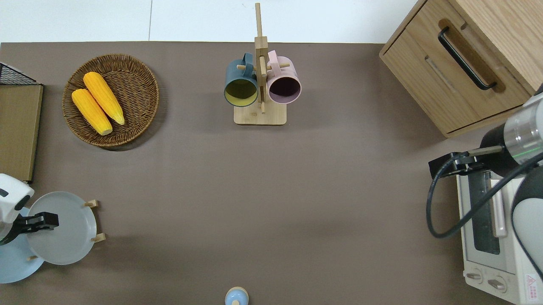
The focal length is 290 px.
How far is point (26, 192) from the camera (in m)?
0.540
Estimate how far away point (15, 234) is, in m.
0.567
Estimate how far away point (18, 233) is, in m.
0.575
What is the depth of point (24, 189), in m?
0.540
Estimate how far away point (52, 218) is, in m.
0.641
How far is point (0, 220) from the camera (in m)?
0.497
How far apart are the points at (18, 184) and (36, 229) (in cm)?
14.5
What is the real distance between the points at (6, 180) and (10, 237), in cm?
11.1
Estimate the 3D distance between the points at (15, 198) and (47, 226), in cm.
15.5
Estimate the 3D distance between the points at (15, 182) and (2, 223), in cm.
7.6
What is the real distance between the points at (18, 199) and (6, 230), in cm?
5.7
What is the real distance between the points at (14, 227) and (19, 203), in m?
0.063
